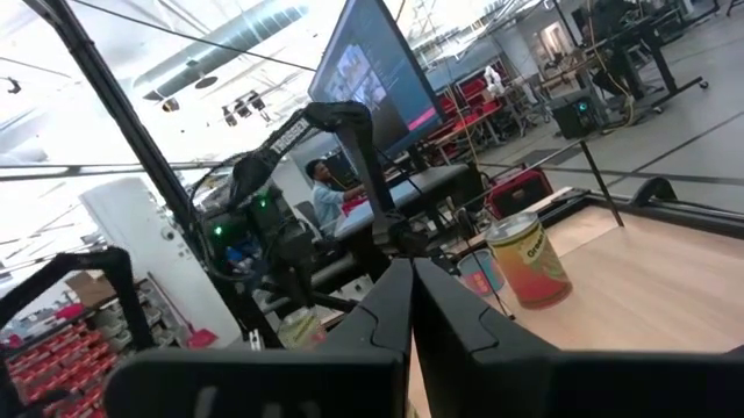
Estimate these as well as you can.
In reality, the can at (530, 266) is 0.070 m wide.
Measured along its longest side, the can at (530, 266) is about 0.116 m.
